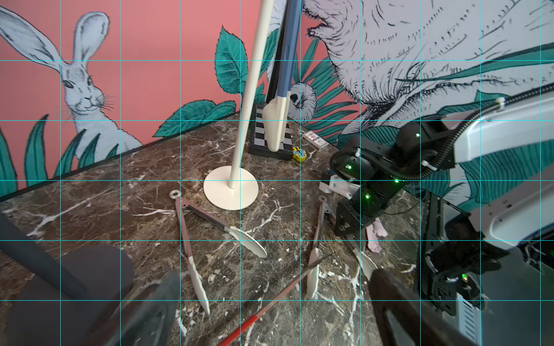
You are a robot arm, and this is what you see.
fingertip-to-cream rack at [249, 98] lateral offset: 4.1 centimeters left
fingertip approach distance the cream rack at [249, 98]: 30.4 centimeters
